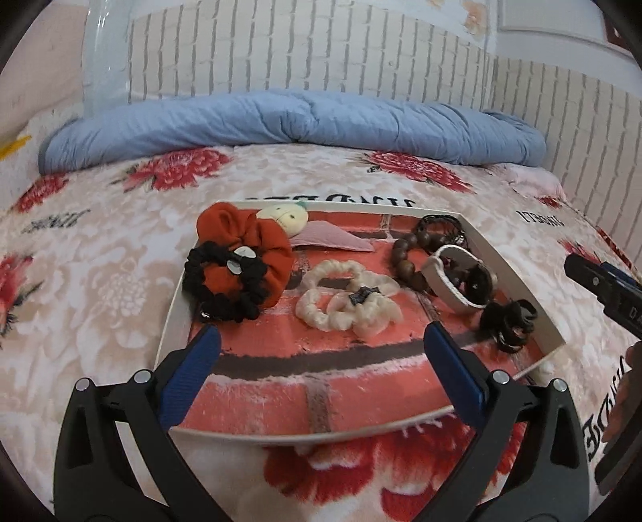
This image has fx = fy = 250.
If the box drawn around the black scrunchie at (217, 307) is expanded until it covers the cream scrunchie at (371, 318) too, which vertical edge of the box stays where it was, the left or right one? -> Left.
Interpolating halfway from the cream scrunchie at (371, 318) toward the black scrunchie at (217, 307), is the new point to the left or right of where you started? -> Left.
